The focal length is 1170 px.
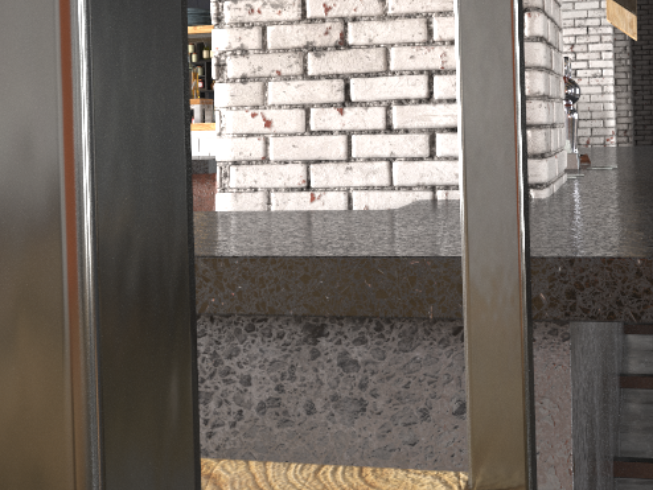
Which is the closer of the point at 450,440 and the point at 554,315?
the point at 554,315

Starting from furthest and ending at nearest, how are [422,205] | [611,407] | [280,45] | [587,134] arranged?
[587,134]
[611,407]
[280,45]
[422,205]

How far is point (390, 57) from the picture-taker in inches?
110

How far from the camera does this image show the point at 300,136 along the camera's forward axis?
2868 millimetres

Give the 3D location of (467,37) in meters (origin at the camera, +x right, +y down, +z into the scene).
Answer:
(0.09, -0.13, 0.71)

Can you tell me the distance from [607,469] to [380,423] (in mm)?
1462

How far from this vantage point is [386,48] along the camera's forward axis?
280cm

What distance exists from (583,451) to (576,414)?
0.18 metres

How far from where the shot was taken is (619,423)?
4404 millimetres

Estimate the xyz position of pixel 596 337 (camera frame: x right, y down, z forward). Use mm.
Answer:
(593, 200, 2621)

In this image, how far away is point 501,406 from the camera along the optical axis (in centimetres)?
73

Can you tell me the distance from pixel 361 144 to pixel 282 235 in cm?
88

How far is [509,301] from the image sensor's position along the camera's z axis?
0.72 meters

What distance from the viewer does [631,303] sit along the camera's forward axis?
1.57 meters

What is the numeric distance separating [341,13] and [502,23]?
7.07ft

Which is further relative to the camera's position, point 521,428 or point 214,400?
point 214,400

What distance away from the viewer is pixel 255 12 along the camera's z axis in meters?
2.86

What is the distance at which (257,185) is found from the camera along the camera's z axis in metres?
2.91

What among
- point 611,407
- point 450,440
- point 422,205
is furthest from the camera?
point 611,407

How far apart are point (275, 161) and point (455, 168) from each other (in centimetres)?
45

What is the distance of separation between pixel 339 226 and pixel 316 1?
88cm

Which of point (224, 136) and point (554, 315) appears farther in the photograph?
point (224, 136)

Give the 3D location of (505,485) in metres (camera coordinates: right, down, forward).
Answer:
(0.11, 0.14, 0.73)
